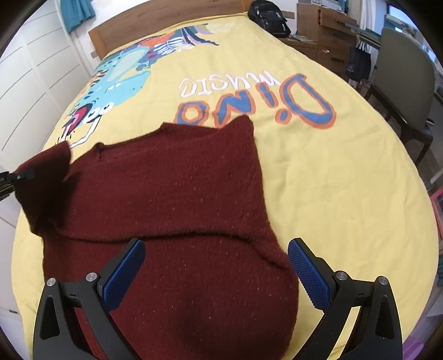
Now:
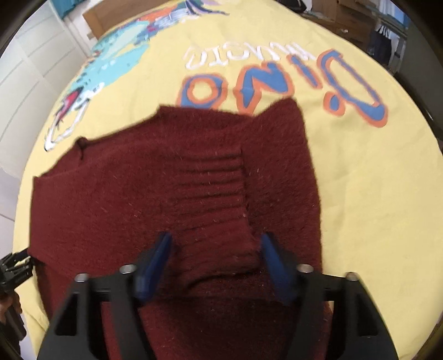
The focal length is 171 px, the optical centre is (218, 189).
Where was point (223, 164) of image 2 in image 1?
[202, 156]
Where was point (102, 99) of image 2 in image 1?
[113, 116]
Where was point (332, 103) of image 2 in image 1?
[282, 116]
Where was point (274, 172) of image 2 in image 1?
[230, 157]
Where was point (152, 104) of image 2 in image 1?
[156, 122]
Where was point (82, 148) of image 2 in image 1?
[100, 150]
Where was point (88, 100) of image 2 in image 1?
[99, 115]
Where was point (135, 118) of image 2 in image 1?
[143, 131]
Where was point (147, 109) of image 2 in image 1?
[153, 125]
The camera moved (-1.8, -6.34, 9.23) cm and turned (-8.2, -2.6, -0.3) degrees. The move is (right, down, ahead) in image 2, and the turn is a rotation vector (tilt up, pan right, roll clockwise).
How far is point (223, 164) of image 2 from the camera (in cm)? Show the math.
Same point in image 1: (202, 156)
Lens distortion: small
With the camera's turn undone = (202, 156) rotated by (8.2, 2.6, 0.3) degrees = (210, 130)
Disparity in y = 130 - 164 = -34 px
Pixels from centre = 130 - 189 = -59 px
Depth = (focal length * move down - pixels from centre * move ahead) / disparity = (171 * (-6.34) - (-59) * 9.23) / (-34) = (-1084.14 - (-544.57)) / (-34) = -539.57 / (-34) = 15.9 cm
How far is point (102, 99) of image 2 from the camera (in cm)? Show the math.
Same point in image 1: (113, 116)
Lens distortion: too large to triangulate
Estimated depth ~ 29.8 cm
